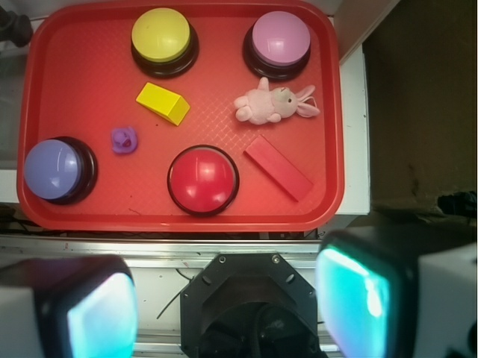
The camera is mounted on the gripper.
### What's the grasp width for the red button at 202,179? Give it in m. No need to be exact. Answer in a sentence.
Measured across, the red button at 202,179 comes to 0.08 meters.

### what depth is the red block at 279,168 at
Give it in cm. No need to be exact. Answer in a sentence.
The camera sees the red block at 279,168 at a depth of 30 centimeters.

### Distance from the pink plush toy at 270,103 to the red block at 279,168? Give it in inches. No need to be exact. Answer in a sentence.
As the crow flies, the red block at 279,168 to the pink plush toy at 270,103 is 3 inches.

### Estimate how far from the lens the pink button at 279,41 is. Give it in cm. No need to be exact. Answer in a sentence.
In this image, the depth of the pink button at 279,41 is roughly 29 centimeters.

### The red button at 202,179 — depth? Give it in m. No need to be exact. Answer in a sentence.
From where the picture was taken, the red button at 202,179 is about 0.28 meters away.

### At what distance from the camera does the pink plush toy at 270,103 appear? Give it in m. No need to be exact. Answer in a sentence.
From the viewpoint of this photo, the pink plush toy at 270,103 is 0.30 meters away.

